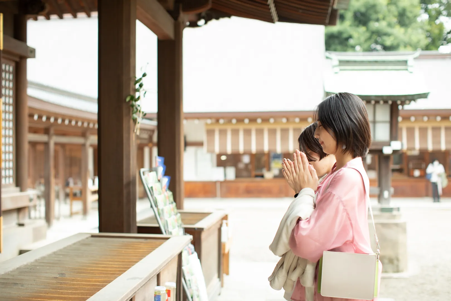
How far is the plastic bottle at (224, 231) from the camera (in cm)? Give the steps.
Edges: (225, 220), (225, 242)
Real size ≈ 25.8 cm
Size in pixels = 242 - 220 = 22 px
Focal length ≈ 430 px
Distance = focal length * real size / size in pixels = 430 * 25.8 / 22 = 504.3 cm
